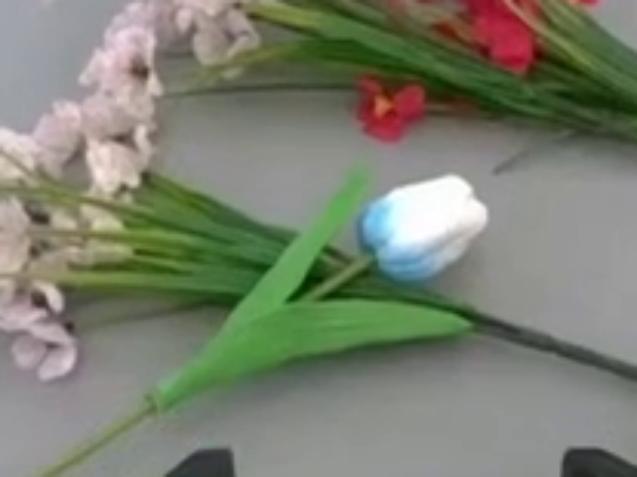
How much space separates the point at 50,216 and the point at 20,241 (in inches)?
0.58

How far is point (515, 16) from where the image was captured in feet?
1.423

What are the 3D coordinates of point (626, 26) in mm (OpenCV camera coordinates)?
(142, -97, 473)

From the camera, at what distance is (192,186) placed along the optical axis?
396 mm

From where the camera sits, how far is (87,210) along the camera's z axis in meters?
0.345

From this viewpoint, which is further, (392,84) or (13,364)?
(392,84)

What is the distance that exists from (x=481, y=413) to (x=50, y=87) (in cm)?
24.3

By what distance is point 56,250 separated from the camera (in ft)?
1.104

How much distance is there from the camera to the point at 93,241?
0.339m

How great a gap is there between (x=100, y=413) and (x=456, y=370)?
0.387 ft

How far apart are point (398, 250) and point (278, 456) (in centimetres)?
8.0

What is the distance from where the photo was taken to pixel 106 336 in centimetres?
34.0

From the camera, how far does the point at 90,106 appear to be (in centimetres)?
40.9

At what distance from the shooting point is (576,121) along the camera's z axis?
1.365 feet

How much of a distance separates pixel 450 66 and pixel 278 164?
82 millimetres

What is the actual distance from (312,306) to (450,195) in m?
0.066

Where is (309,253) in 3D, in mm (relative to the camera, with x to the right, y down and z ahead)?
(-3, 6, 331)

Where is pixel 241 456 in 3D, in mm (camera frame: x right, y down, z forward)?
(-24, 68, 306)

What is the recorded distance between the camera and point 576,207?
388 millimetres
